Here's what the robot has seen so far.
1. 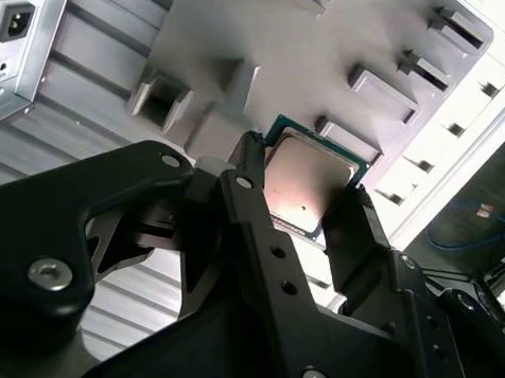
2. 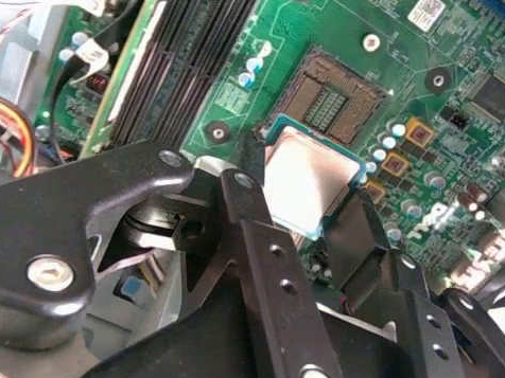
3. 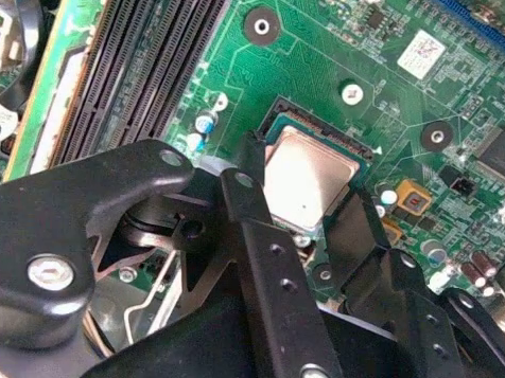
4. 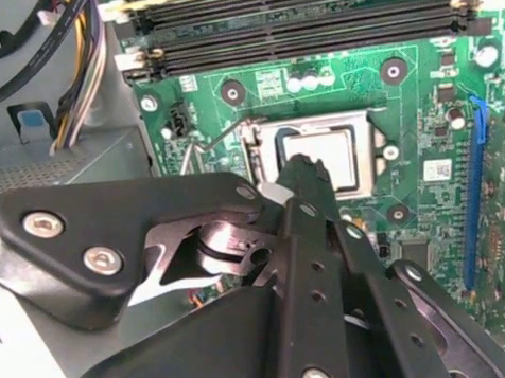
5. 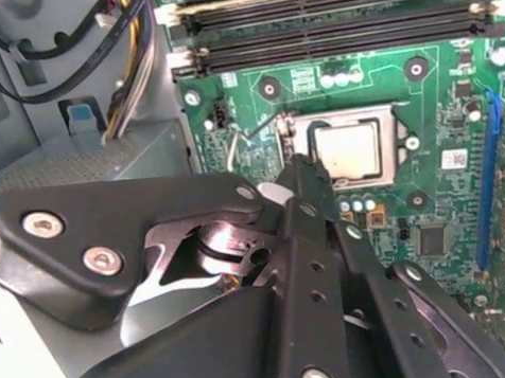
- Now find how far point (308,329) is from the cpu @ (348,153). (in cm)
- 16.8 cm
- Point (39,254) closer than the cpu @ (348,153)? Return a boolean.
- true
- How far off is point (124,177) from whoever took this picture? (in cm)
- 19.2 cm
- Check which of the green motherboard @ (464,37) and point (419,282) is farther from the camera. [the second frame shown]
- the green motherboard @ (464,37)
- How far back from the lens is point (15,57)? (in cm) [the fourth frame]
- 23.1 cm
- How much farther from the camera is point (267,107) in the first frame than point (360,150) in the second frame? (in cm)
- 13.6 cm
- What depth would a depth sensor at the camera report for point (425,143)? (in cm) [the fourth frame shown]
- 20.1 cm
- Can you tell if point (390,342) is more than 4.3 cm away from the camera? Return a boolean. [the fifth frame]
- true
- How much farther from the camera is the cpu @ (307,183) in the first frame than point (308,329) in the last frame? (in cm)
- 7.7 cm
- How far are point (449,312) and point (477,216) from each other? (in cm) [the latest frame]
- 15.7 cm
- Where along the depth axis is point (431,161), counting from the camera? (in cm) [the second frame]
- 20.9 cm
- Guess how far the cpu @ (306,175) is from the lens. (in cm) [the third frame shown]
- 14.8 cm
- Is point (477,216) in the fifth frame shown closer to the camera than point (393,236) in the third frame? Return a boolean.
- false
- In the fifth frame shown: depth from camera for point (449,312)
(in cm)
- 10.5 cm
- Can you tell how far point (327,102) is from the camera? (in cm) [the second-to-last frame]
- 20.1 cm
